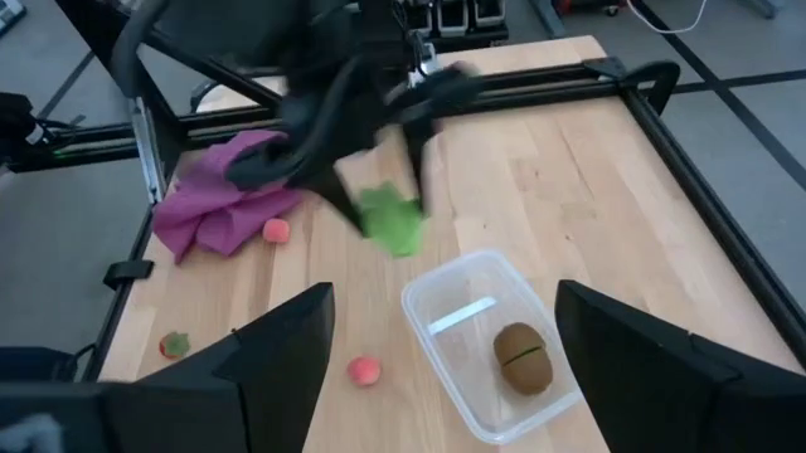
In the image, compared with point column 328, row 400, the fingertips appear higher.
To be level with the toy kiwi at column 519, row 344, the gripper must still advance 22.2 centimetres.
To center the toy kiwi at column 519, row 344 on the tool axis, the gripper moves 9.6 centimetres right and 17.8 centimetres down.
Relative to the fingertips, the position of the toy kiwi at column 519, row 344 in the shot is lower.
